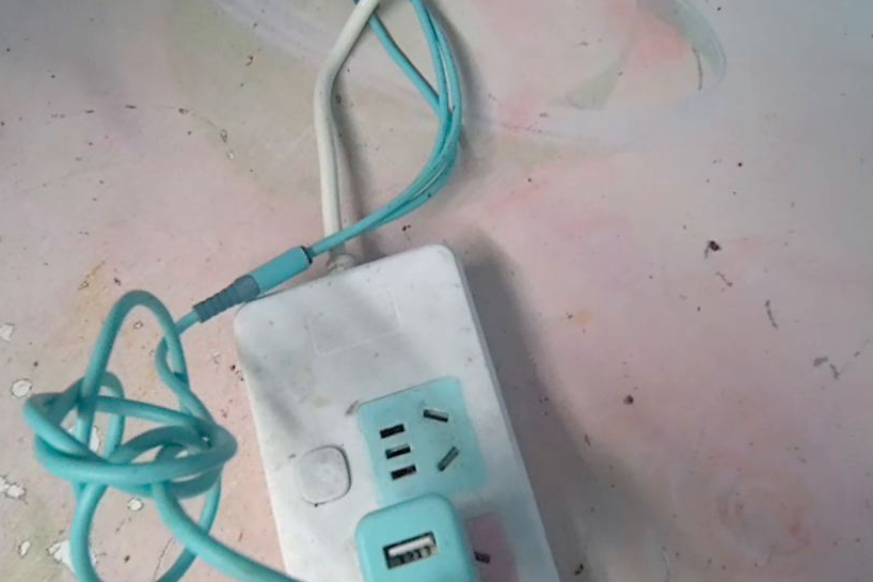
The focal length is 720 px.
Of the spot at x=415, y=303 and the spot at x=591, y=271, the spot at x=591, y=271 is lower.
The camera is 25.2 centimetres above the table.
